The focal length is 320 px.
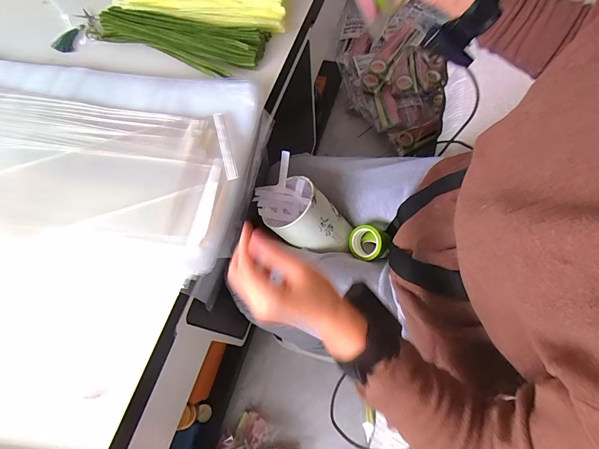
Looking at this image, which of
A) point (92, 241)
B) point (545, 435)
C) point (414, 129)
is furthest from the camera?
point (414, 129)

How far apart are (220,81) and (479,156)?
0.397 metres

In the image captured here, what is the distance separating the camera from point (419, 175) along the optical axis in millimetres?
549

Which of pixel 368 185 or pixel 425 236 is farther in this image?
pixel 368 185

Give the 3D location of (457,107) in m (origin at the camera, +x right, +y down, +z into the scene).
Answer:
(0.378, -0.280, 0.756)

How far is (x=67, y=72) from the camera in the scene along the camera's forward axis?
1.836ft

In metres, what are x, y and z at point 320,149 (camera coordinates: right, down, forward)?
(0.072, -0.264, 1.113)

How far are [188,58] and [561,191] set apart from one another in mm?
570

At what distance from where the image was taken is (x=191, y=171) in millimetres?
443

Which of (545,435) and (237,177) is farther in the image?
(237,177)

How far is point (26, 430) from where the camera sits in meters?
0.369

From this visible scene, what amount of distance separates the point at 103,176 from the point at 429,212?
453mm

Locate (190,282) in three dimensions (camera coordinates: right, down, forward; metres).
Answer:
(-0.134, 0.071, 0.402)

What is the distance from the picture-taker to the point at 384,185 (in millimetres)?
559

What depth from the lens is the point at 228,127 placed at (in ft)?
1.577

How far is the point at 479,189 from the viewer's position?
1.022 ft

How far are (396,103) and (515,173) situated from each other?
0.956 m

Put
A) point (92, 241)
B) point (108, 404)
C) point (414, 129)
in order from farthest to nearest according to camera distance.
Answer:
point (414, 129) > point (92, 241) > point (108, 404)

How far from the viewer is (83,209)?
0.454 metres

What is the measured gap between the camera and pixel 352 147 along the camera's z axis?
113.4 centimetres

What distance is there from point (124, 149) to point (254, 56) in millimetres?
255

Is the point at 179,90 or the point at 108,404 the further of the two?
the point at 179,90

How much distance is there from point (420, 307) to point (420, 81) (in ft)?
3.304
